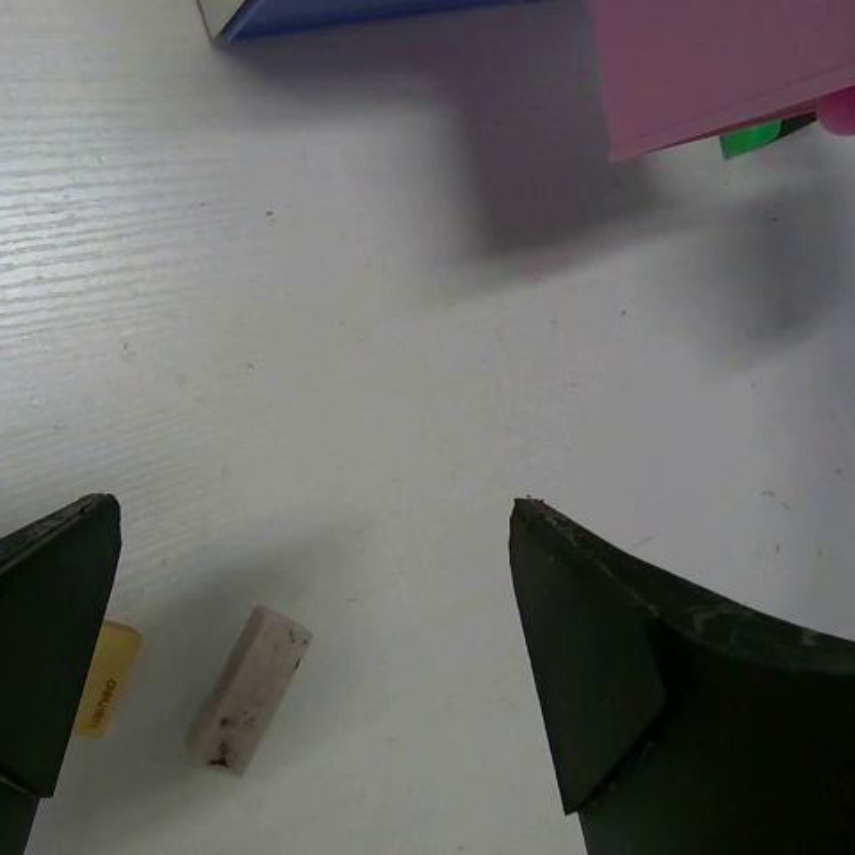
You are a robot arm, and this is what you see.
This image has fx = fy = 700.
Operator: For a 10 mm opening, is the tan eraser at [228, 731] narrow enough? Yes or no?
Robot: No
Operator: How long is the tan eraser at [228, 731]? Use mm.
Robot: 53
